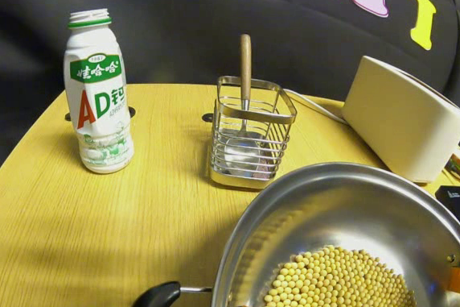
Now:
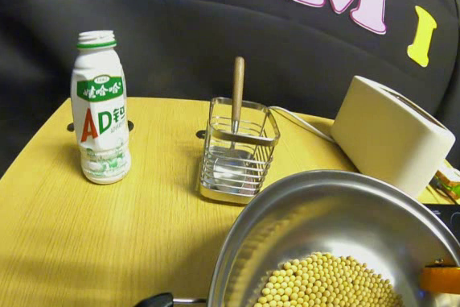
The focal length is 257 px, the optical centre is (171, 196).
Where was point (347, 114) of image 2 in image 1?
[357, 95]
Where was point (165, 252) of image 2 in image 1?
[175, 243]
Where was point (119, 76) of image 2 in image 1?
[116, 55]
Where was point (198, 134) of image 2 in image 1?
[204, 118]
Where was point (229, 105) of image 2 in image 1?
[237, 85]
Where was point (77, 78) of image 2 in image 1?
[70, 59]
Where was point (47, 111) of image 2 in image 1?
[44, 103]
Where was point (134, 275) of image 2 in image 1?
[142, 268]
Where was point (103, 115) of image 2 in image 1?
[100, 97]
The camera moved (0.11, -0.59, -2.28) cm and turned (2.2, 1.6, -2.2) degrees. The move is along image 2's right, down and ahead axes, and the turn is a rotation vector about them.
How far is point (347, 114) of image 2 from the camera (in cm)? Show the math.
Match in image 1: (357, 95)
Lens distortion: too large to triangulate
Depth ≈ 39.7 cm
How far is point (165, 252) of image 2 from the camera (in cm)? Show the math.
Match in image 1: (175, 243)
Lens distortion: too large to triangulate
Depth ≈ 23.3 cm
